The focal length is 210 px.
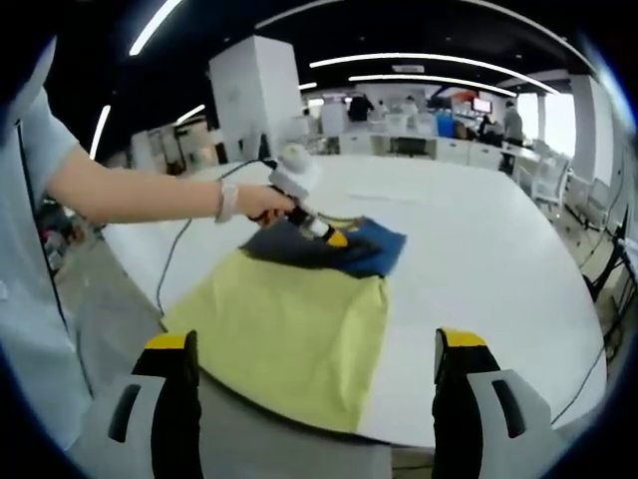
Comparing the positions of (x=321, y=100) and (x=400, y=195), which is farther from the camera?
(x=321, y=100)

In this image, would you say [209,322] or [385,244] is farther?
[385,244]

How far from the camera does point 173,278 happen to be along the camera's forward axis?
413 mm

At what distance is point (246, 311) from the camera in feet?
1.041

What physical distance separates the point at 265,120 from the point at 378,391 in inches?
121.50

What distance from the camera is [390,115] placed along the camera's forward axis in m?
2.000

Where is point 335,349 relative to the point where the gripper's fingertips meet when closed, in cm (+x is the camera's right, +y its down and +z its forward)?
(1.4, 8.2, 11.3)

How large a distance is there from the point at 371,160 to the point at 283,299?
94.2 cm

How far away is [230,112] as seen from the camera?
2.663 m

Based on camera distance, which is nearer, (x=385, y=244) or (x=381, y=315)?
(x=381, y=315)

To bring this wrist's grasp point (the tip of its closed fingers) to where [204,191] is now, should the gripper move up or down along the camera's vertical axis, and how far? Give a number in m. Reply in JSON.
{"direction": "up", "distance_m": 0.123}

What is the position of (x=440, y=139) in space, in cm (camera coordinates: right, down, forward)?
(135.1, -109.7, 181.0)

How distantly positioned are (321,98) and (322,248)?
558.4 centimetres

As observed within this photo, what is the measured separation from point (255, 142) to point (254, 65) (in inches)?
69.57

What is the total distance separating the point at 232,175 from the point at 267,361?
3.946 ft

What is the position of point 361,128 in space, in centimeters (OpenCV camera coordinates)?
(65.3, -158.9, 264.8)

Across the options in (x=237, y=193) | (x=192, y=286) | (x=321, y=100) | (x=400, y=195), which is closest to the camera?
(x=237, y=193)

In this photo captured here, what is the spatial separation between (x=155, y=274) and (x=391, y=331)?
555 mm

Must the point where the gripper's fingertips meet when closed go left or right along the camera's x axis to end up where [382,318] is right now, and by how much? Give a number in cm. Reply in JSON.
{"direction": "right", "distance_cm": 8.2}

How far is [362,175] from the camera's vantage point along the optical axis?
829 mm

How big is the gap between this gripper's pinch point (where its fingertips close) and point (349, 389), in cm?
13.3

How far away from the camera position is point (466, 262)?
329 mm

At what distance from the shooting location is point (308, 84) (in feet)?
15.214

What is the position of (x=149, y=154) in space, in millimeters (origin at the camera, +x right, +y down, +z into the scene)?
(-4649, -2418, 4195)

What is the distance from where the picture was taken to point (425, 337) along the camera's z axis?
0.233 m

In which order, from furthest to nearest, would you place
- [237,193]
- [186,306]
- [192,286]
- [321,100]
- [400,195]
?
[321,100] > [400,195] > [192,286] > [186,306] > [237,193]

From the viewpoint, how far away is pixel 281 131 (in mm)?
2791
